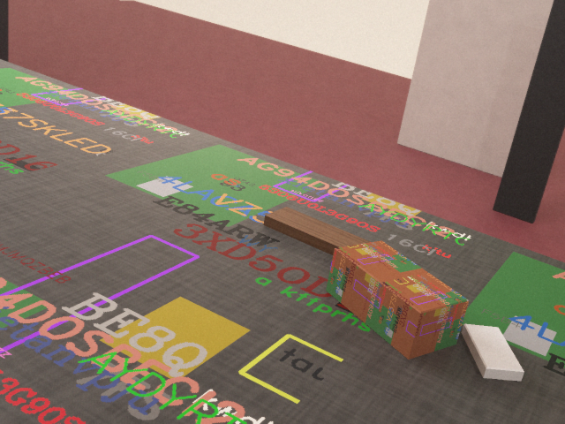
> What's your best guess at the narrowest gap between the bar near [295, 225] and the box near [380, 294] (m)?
About 0.026 m
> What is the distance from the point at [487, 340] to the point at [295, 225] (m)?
About 0.198 m
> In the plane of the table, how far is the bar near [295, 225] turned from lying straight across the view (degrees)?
About 36°
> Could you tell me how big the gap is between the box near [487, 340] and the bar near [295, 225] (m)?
About 0.110 m
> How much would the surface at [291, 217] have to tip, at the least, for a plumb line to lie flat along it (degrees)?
About 90°
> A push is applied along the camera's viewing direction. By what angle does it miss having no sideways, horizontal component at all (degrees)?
About 67°
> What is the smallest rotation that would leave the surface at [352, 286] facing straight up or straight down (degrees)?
About 90°
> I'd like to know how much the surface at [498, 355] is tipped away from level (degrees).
About 0°
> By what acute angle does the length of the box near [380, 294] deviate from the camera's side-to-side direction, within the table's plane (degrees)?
About 58°
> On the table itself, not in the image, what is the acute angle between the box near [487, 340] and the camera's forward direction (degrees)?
About 5°
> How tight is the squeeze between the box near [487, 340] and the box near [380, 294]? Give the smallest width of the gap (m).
About 0.008 m
